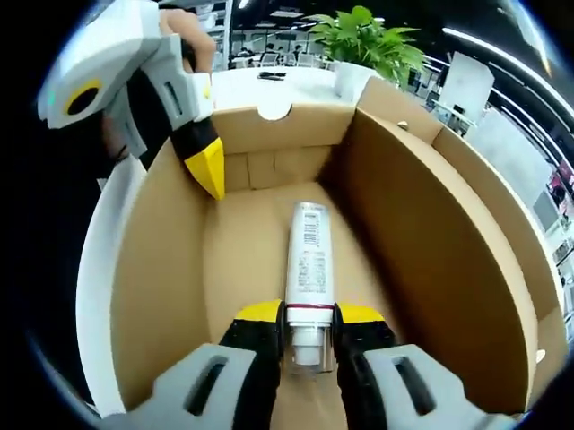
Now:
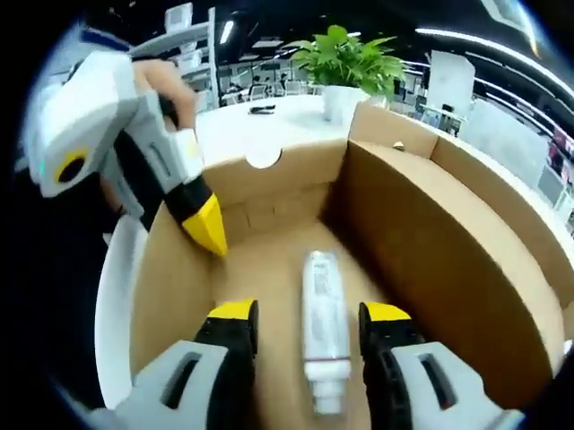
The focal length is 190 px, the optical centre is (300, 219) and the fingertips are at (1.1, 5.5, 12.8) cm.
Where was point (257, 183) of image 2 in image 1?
[263, 135]
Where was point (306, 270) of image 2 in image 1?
[296, 219]
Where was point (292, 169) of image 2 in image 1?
[299, 126]
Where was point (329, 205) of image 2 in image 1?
[328, 170]
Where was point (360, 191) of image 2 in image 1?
[360, 158]
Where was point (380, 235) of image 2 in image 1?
[374, 200]
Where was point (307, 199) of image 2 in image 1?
[307, 160]
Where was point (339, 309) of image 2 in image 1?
[325, 261]
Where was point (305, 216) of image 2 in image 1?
[303, 176]
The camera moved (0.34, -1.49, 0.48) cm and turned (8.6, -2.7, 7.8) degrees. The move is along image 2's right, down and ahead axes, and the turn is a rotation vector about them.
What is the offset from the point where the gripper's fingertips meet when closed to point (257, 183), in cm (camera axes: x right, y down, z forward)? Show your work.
Match in image 1: (263, 135)
Lens distortion: too large to triangulate
Depth by eye: about 15.1 cm
Right of the camera: about -3.5 cm
Down from the camera: about -3.0 cm
From the fingertips = (right, down, depth) - fingertips = (-3.5, -3.0, 15.1) - (1.1, 5.5, 12.8) = (-4.6, -8.5, 2.3) cm
If I closed now, would that point be between the fingertips? no
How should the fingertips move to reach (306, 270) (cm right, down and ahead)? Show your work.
Match in image 1: (296, 219)
Lens distortion: too large to triangulate
Depth by eye: about 13.6 cm
Right of the camera: about 0.4 cm
Down from the camera: about 3.8 cm
From the fingertips = (right, down, depth) - fingertips = (0.4, 3.8, 13.6) - (1.1, 5.5, 12.8) = (-0.7, -1.7, 0.8) cm
If I closed now, would that point be between the fingertips? maybe
